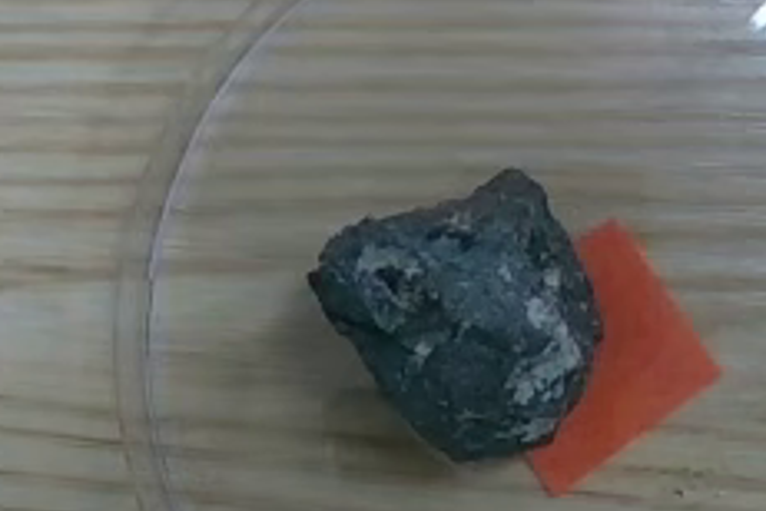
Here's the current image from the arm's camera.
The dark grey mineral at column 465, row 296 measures 0.8 inches across.
